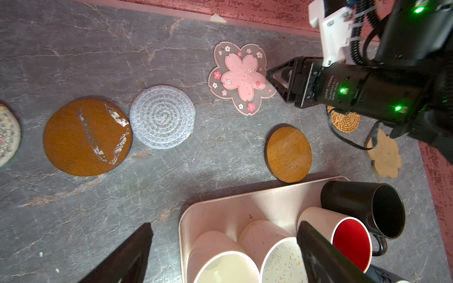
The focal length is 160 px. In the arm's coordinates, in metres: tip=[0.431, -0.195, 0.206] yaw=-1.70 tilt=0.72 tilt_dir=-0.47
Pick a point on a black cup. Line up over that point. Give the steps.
Black cup: pixel (362, 208)
Spot straight below the gripper: (193, 194)
Offset right in the picture ≈ 0.272 m
Offset up in the picture ≈ -0.021 m
Picture right, in the arm's axes = (cos(yaw), sin(yaw)) = (cos(-1.70), sin(-1.70)) = (-0.129, -0.992)
Picture up, in the arm's axes = (-sin(yaw), cos(yaw)) = (0.992, -0.129)
Move = offset right × picture right + offset up × picture up = 0.272 × (-0.129, -0.992) + (-0.021) × (0.992, -0.129) = (-0.056, -0.267) m
New position = tip + move = (0.431, -0.195) + (-0.056, -0.267) = (0.375, -0.462) m
Length of the move = √((-0.056)² + (-0.267)²) = 0.273 m
Lined up before the move (within 0.02 m)? 0.273 ≥ 0.02, so no
